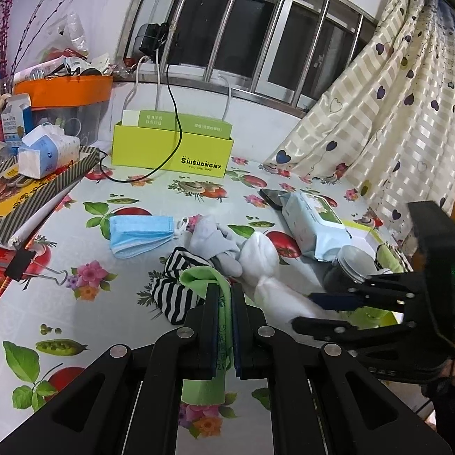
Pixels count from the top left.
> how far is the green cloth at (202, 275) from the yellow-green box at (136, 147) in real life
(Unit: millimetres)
391 millimetres.
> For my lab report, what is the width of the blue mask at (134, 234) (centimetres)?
4.4 centimetres.
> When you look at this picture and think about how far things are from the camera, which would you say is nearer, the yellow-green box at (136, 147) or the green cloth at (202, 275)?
The green cloth.
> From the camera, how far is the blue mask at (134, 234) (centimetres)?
24.6 centimetres.
